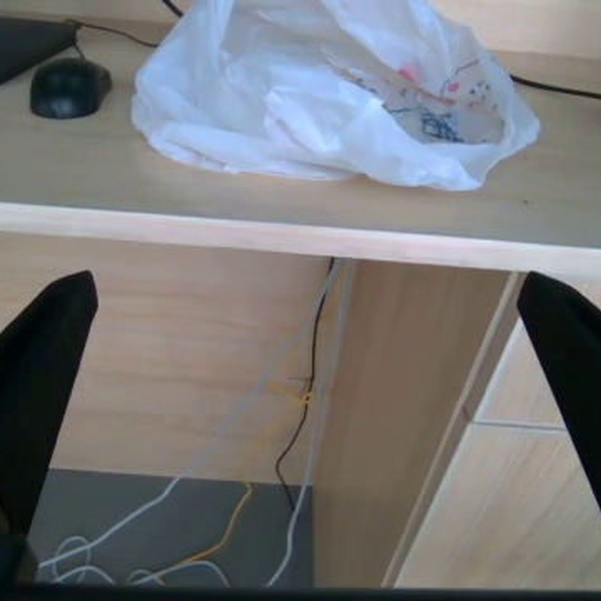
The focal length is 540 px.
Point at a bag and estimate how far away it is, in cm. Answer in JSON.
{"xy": [329, 89], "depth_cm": 28.0}
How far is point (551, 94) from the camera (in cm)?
53.3
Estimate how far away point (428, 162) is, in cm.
28.0
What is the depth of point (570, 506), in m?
0.44
